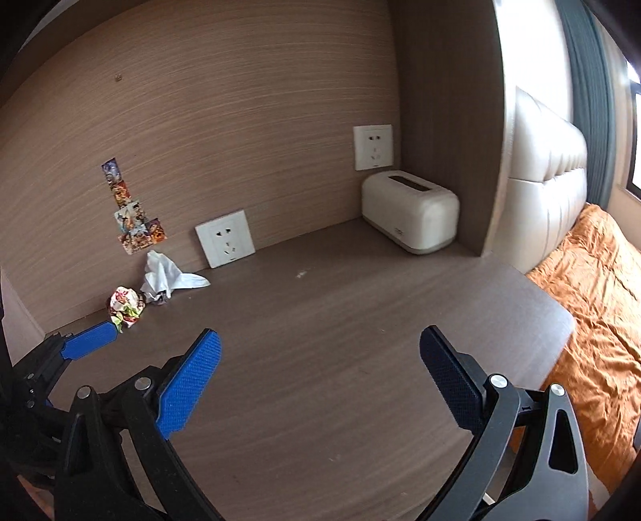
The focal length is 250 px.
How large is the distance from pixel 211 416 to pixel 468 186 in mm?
467

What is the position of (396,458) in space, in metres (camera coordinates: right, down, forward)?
(0.066, 0.167, 0.154)

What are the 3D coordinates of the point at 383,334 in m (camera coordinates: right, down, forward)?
(0.072, 0.080, 0.268)

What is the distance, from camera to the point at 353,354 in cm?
25.2

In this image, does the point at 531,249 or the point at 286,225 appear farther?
the point at 531,249

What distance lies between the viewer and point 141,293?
0.369 m

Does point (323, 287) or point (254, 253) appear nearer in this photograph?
point (323, 287)

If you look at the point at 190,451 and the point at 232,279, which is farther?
the point at 232,279

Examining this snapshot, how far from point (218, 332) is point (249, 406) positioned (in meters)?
0.114

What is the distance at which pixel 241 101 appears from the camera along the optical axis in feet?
0.958

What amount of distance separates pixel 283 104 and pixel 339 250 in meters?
0.257

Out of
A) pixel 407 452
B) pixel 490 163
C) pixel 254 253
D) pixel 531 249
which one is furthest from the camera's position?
pixel 531 249

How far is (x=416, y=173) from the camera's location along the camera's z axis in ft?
1.423

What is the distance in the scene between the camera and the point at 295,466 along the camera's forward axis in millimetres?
158

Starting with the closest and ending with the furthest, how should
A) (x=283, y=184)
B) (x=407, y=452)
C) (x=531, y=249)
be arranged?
(x=407, y=452), (x=283, y=184), (x=531, y=249)

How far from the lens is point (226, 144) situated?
32.0 cm

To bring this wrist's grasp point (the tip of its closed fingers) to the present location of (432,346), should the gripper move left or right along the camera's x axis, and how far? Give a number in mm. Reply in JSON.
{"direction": "right", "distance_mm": 47}

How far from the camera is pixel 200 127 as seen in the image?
0.288 metres

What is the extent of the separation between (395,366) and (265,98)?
0.396 meters

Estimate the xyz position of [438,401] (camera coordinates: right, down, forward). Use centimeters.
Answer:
(11.5, 13.3, 19.1)

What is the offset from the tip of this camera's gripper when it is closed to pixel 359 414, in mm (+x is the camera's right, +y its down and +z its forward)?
(36, 103, 66)

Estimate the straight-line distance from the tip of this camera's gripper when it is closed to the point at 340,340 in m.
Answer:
0.150

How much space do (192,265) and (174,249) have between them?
4.5cm

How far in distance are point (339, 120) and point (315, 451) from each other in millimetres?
456

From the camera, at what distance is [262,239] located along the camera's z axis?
43.1 cm

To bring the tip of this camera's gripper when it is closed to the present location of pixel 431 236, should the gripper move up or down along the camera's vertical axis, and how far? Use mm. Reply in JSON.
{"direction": "up", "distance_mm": 78}

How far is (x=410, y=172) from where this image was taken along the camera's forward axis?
44.6cm
